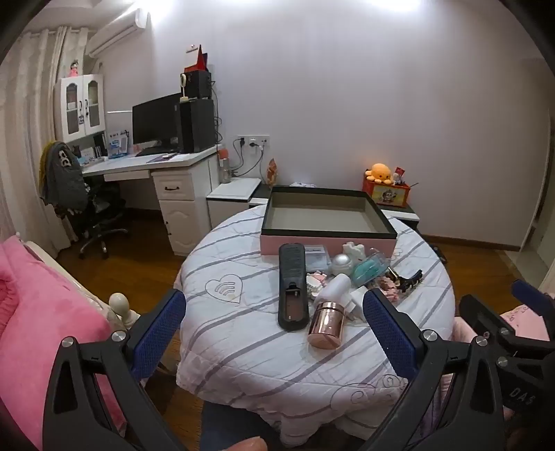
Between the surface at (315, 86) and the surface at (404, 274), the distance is 4.7ft.
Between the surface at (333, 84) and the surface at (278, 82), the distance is 1.3ft.
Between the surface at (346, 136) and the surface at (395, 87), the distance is 1.9ft.
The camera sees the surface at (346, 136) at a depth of 4.6ft.
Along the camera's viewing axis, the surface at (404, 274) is 1.2ft out.
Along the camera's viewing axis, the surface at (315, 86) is 4.1ft out.
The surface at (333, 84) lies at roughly 4.0ft from the camera.
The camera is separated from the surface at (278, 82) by 4.2ft.
